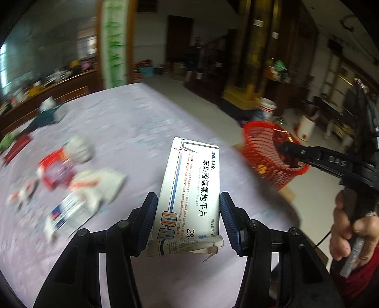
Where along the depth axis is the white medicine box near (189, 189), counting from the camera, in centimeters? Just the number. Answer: 12.2
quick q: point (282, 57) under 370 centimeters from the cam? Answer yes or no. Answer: Yes.
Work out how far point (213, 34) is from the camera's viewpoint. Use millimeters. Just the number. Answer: 3533
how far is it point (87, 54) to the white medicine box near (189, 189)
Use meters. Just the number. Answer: 1.286
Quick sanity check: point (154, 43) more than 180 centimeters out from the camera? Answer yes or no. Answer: Yes.
